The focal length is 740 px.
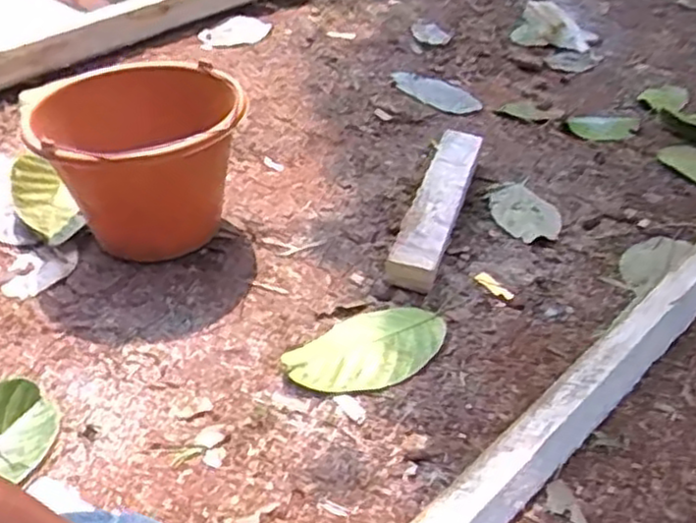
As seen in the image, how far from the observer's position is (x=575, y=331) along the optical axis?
783 mm

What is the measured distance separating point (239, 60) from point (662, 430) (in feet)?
3.078

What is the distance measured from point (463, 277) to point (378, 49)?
644mm

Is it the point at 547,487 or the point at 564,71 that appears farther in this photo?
the point at 564,71

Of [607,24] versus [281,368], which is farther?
[607,24]

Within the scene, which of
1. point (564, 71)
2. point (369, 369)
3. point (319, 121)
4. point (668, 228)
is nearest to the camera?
point (369, 369)

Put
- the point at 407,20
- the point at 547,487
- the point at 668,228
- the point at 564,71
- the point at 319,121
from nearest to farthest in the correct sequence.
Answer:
the point at 547,487 → the point at 668,228 → the point at 319,121 → the point at 564,71 → the point at 407,20

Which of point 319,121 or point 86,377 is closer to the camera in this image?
point 86,377

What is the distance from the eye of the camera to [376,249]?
0.911m

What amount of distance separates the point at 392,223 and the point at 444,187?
0.081 meters

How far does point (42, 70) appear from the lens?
1.192 meters

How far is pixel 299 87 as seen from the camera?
1239 millimetres

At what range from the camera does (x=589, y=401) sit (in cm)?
67.7

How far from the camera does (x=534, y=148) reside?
1083 mm

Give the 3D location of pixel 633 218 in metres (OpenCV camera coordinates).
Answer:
(0.360, -0.054, 0.936)

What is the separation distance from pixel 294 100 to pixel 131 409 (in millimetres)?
638

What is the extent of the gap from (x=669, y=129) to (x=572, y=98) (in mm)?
160

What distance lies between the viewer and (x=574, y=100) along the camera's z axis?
1.183 metres

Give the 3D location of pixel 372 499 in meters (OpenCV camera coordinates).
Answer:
(0.021, 0.206, 0.644)

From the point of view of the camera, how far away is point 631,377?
0.719 m

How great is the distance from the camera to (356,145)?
110.2 centimetres

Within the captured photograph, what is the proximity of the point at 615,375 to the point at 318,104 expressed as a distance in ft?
2.223

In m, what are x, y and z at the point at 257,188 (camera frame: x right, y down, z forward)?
(-0.125, -0.102, 1.031)
